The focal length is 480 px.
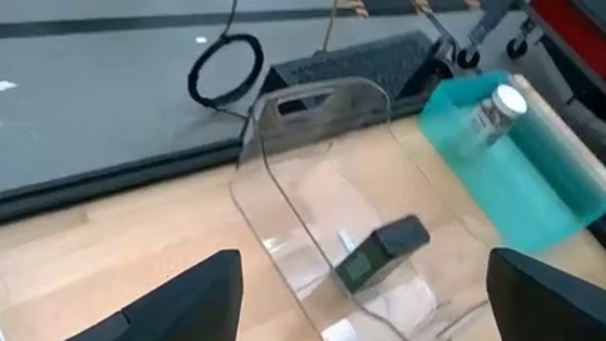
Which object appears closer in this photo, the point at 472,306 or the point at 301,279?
the point at 301,279

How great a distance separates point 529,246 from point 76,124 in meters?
1.318

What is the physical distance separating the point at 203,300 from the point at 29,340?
330mm

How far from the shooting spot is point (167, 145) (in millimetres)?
1548

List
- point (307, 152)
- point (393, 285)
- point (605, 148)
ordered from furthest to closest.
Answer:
1. point (605, 148)
2. point (307, 152)
3. point (393, 285)

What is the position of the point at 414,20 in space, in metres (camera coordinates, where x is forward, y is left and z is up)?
(2.703, -0.622, 0.833)

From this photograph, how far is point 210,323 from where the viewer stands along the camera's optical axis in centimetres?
8.5

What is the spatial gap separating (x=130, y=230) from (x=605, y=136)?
9.565 feet

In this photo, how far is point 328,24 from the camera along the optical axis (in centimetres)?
233.6

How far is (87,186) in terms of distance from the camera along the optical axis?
417 mm

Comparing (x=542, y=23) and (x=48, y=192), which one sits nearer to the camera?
(x=48, y=192)

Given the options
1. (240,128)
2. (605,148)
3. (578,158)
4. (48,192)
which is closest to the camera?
(48,192)

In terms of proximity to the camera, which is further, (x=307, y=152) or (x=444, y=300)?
(x=307, y=152)

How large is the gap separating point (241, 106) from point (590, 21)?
158.2 cm

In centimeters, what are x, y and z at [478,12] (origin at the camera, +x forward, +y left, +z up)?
(312.0, -113.4, 101.5)

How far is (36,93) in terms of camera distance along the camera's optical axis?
4.835ft

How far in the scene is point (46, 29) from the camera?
64.66 inches

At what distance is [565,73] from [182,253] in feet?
9.949

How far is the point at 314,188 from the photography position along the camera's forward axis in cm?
53.7

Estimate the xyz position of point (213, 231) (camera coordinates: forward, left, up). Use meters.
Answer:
(0.454, 0.084, -0.058)

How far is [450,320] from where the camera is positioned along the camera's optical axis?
1.649 ft

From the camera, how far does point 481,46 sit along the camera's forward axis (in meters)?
2.787

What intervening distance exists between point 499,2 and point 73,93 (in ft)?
6.441
